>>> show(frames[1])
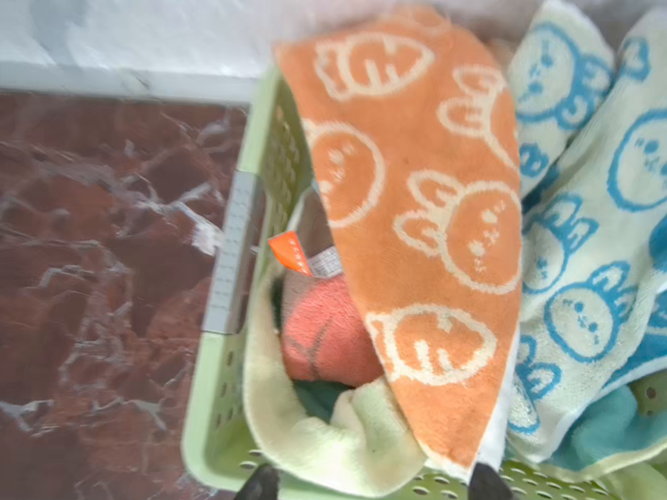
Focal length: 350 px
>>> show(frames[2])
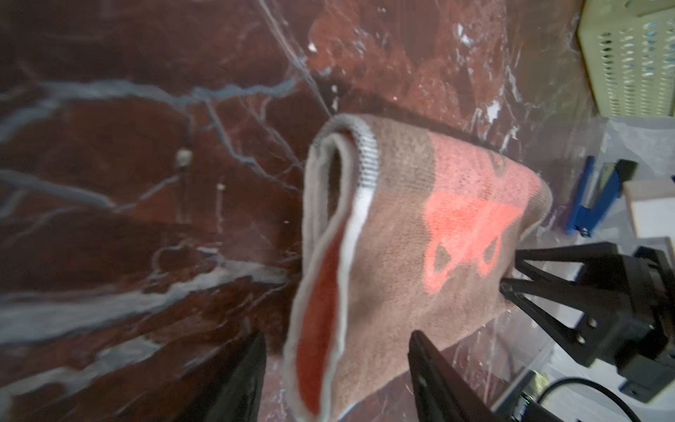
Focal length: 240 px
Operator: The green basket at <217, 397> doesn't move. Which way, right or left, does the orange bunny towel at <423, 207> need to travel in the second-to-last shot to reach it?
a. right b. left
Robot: b
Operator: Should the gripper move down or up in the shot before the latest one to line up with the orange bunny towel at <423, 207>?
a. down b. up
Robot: b
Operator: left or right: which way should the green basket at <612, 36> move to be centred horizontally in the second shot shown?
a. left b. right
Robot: a
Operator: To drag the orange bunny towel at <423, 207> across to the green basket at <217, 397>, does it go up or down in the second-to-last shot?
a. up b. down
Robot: b
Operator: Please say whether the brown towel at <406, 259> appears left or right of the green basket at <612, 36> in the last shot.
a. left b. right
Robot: a
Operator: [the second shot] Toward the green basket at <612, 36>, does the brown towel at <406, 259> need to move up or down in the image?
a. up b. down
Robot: a
